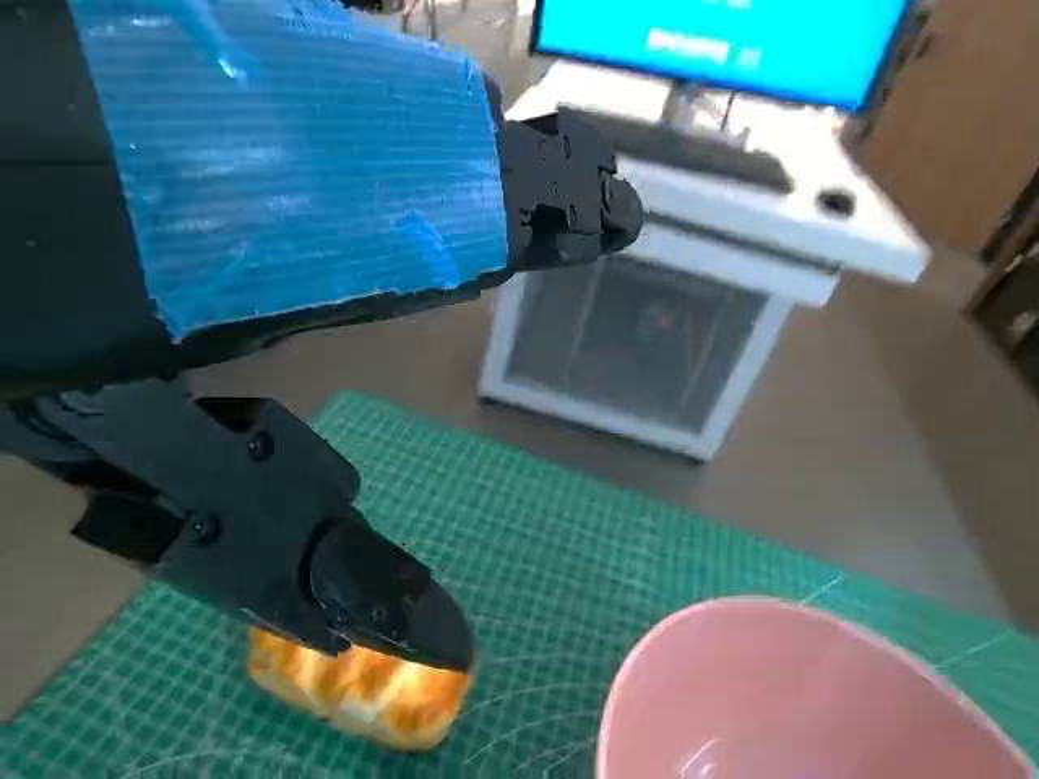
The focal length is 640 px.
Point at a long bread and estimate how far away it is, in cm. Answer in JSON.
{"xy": [366, 697], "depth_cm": 28.5}
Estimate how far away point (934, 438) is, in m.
2.054
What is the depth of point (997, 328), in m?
2.651
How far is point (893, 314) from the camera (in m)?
2.827
